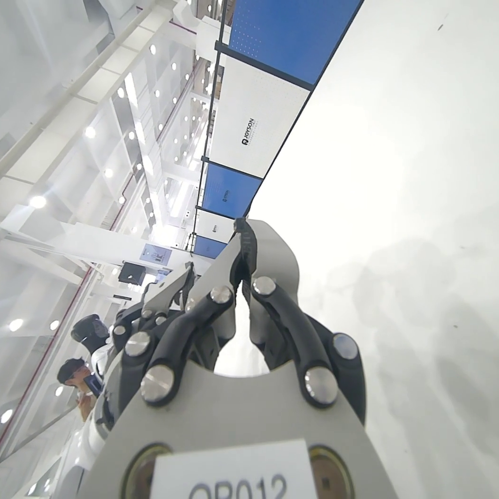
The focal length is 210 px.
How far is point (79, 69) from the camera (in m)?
3.852
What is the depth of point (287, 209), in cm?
34.8
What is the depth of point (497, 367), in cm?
7.3
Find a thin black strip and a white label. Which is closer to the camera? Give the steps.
Thin black strip: pixel (221, 47), depth ≈ 178.5 cm
White label: pixel (263, 470), depth ≈ 4.6 cm
Depths: 4.6 < 178.5
Closer: white label
